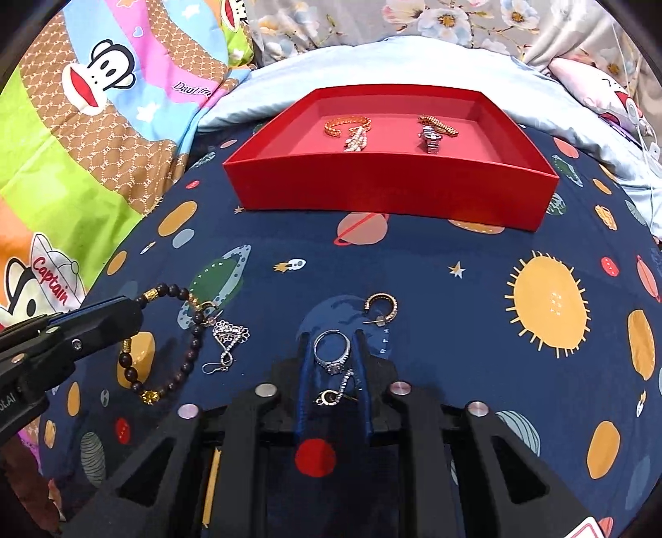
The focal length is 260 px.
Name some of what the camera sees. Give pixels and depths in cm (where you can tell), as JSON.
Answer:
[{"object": "silver drop earring", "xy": [227, 339], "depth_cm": 14.1}, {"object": "bright cartoon blanket", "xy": [83, 124]}, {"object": "gold hoop earring", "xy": [380, 308]}, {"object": "small silver dangle", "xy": [334, 395], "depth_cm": 11.1}, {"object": "red tray", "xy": [389, 190], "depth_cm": 15.9}, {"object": "silver ring", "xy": [332, 351]}]

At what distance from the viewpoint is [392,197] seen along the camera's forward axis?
0.164m

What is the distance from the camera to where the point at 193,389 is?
12.5 cm

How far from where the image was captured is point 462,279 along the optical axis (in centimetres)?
13.8

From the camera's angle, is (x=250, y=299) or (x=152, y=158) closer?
(x=250, y=299)

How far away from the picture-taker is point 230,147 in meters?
0.342

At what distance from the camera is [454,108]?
26.7cm

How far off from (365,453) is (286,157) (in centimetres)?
17.5

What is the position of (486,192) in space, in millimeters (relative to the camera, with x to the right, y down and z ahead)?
(98, -55, 136)

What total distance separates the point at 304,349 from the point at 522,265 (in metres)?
0.144

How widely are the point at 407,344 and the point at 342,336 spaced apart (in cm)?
3.4

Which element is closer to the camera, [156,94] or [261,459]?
[261,459]

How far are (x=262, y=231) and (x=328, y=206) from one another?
0.177ft

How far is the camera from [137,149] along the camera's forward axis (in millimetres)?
322

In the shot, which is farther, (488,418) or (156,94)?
(156,94)

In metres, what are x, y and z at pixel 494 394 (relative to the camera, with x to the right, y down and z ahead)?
(0.079, 0.057, 0.098)

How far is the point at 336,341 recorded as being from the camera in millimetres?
131

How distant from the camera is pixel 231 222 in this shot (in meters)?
0.208
